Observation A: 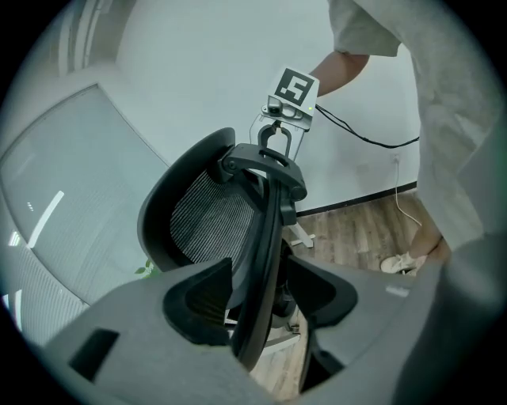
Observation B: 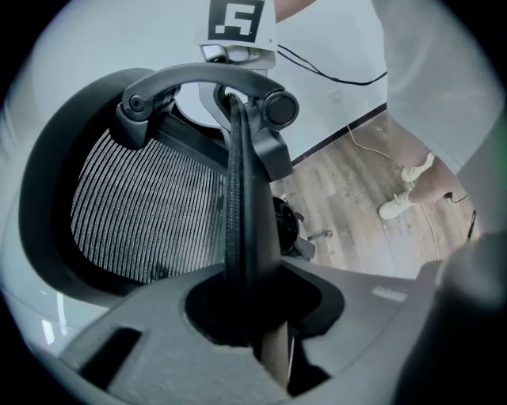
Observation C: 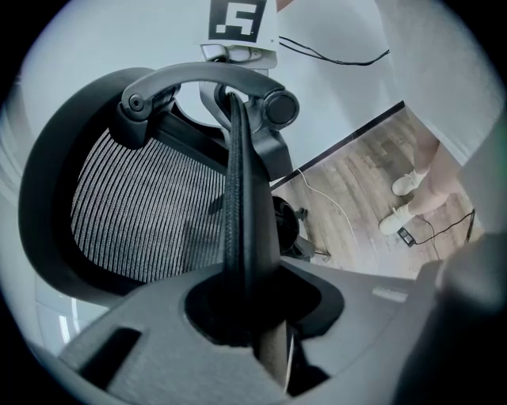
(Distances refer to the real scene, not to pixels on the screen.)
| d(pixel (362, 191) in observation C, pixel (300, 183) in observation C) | 55 centimeters. |
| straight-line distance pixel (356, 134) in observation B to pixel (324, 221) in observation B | 83 centimeters. |
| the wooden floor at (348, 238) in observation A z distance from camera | 85 centimeters. |
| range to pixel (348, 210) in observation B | 77 centimeters. |
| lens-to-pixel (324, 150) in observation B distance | 101 centimeters. |
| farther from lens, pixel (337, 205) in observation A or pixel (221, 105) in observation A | Pixel (337, 205) in observation A. |
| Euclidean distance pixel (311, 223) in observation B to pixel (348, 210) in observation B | 31 centimeters. |
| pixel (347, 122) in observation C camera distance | 66 centimeters. |
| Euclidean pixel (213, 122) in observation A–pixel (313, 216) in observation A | 129 centimeters. |
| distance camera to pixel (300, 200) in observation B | 110 centimeters. |
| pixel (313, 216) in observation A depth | 125 centimeters. |
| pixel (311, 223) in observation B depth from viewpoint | 96 centimeters. |
